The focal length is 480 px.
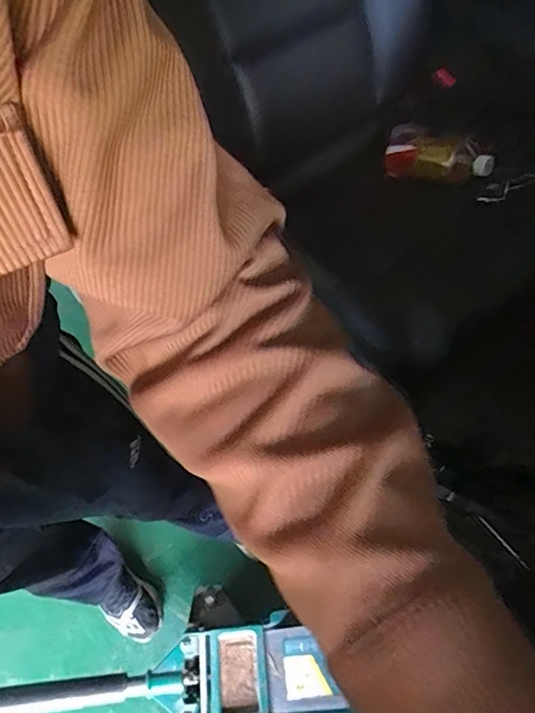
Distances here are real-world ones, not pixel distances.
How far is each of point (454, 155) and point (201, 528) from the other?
86.1cm

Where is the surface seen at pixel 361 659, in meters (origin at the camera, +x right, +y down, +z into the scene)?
(0.035, 0.114, 0.181)

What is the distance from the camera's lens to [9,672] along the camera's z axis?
1.11 meters

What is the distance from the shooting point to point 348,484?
0.20 m

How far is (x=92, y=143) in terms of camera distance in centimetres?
19.6

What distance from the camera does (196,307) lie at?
9.58 inches

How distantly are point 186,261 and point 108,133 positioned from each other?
0.06 meters

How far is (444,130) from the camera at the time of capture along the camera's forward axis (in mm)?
810

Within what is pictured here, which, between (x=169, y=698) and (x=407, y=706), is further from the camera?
(x=169, y=698)

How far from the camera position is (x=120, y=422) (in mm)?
626

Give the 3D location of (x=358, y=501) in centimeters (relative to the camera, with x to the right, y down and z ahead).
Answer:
(3.7, 5.9, 19.5)

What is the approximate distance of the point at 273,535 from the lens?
209 millimetres

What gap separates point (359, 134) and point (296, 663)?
99.9 cm

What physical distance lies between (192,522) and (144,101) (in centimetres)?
95.1

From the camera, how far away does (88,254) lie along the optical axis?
223 millimetres

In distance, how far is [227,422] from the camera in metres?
0.23

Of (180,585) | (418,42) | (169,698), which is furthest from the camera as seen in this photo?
(180,585)

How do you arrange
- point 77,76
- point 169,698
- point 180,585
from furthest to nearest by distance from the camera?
1. point 180,585
2. point 169,698
3. point 77,76

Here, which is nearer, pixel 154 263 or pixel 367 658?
pixel 367 658

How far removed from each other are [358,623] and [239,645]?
914 millimetres

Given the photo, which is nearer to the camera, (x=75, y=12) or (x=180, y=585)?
(x=75, y=12)

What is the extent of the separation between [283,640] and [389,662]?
0.89m

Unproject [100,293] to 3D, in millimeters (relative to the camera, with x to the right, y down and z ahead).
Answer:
(-82, -31, 236)
